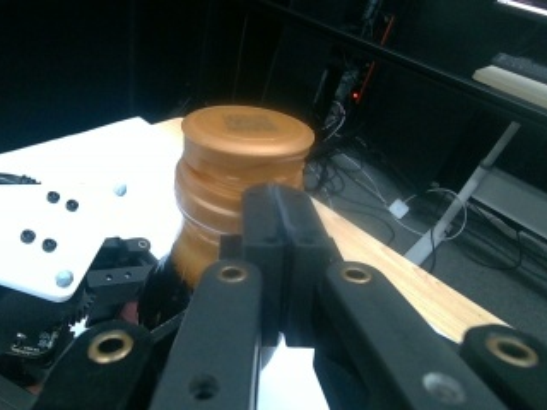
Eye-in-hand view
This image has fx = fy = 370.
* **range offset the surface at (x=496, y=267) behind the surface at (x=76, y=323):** 150 cm
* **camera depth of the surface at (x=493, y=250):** 173 cm
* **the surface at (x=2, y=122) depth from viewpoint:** 94 cm
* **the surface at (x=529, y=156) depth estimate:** 157 cm
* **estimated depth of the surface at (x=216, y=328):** 6 cm
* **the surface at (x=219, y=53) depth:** 133 cm
